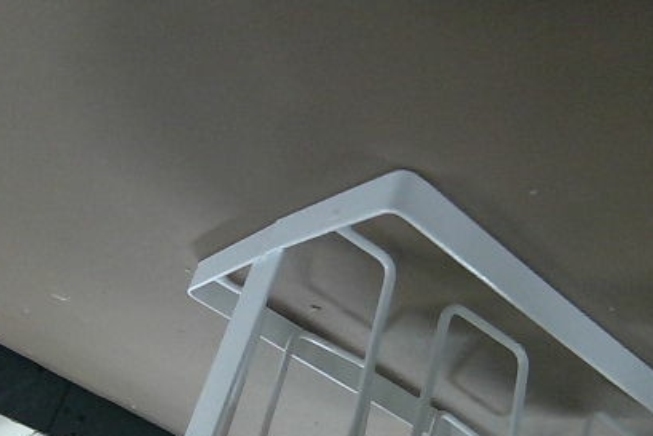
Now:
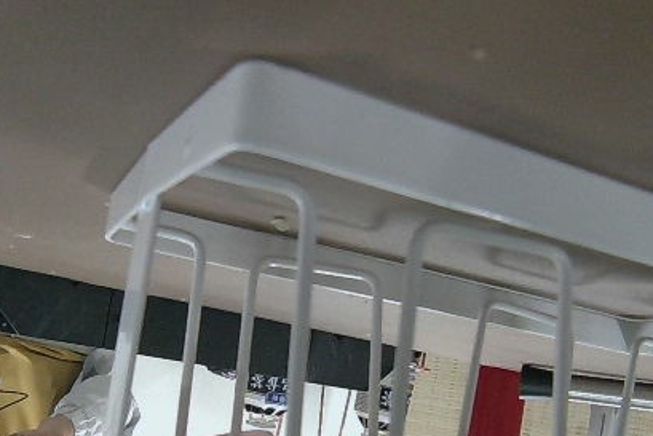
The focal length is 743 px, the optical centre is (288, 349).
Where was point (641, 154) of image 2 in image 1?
[590, 282]
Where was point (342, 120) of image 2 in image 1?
[443, 216]
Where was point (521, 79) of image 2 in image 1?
[547, 214]
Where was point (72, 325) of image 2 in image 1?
[25, 405]
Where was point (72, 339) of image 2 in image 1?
[21, 417]
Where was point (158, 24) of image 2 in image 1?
[368, 137]
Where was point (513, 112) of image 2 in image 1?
[532, 237]
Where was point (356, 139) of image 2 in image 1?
[448, 228]
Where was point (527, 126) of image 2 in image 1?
[535, 249]
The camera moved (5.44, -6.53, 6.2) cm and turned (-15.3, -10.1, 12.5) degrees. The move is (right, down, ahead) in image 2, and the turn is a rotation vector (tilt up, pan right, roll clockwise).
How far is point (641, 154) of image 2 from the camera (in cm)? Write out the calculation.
In image 1: (590, 282)
Lens distortion: small
Without the rotation = (590, 282) rotated by (15.3, 10.1, -12.5) degrees = (738, -39)
Parallax in y = -39 − 154 = -193 px
Pixels from centre = -39 − 349 = -388 px
Depth = (focal length × move down − pixels from centre × move ahead) ÷ parallax = (743 × (-6.53) − (-388) × 6.2) ÷ (-193) = (-4851.79 − (-2405.6)) ÷ (-193) = -2446.19 ÷ (-193) = 12.7 cm
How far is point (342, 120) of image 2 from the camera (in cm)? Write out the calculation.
In image 1: (443, 216)
Lens distortion: small
Without the rotation = (443, 216) rotated by (15.3, 10.1, -12.5) degrees = (547, -70)
Parallax in x = 547 − 342 = 205 px
Pixels from centre = 547 − 288 = 259 px
Depth = (focal length × move right − pixels from centre × move ahead) ÷ parallax = (743 × 5.44 − 259 × 6.2) ÷ 205 = (4041.92 − 1605.8) ÷ 205 = 2436.12 ÷ 205 = 11.9 cm
